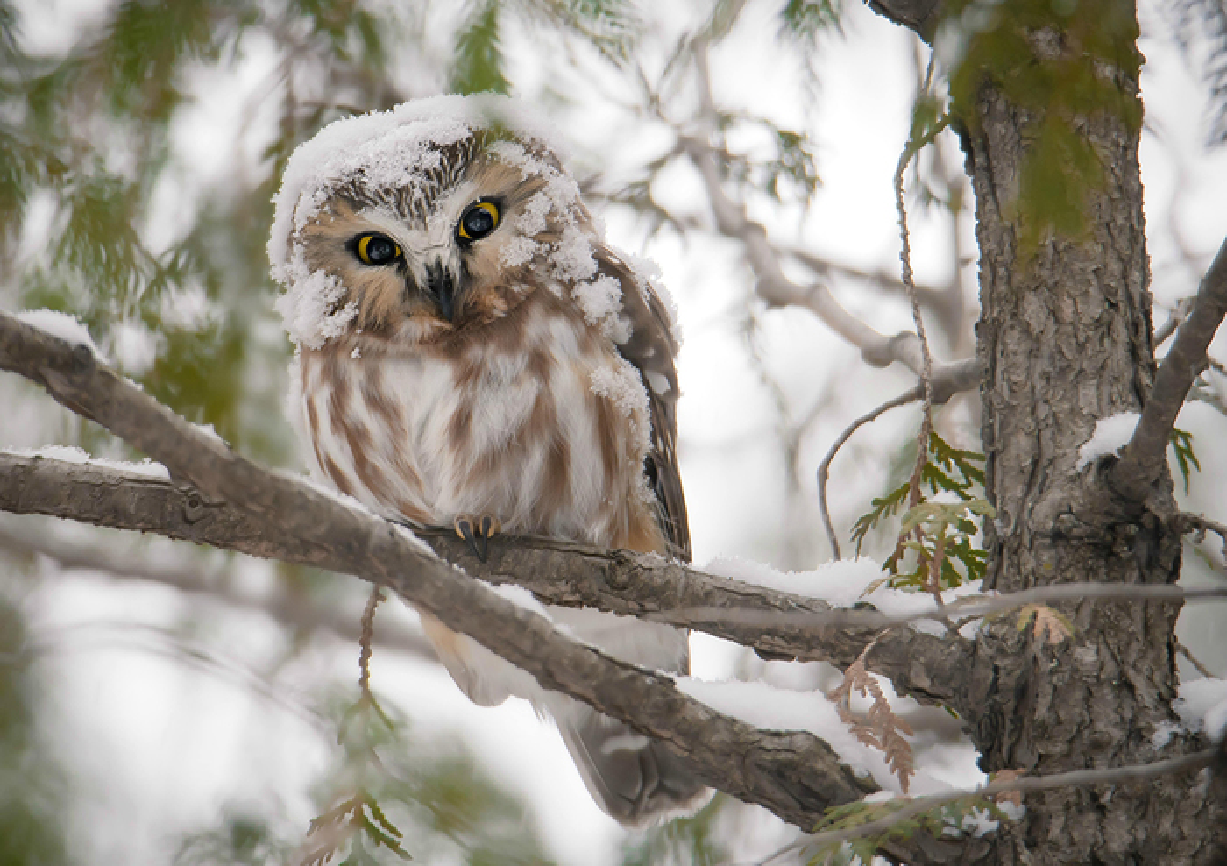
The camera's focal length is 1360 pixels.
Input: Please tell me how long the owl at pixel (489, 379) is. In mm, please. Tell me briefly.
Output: Along its longest axis, the owl at pixel (489, 379) measures 185 mm.
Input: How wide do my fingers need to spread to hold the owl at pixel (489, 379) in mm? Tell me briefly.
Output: The physical width of the owl at pixel (489, 379) comes out to 94 mm.
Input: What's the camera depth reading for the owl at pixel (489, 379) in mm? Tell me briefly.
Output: In camera coordinates, the owl at pixel (489, 379) has a depth of 326 mm.
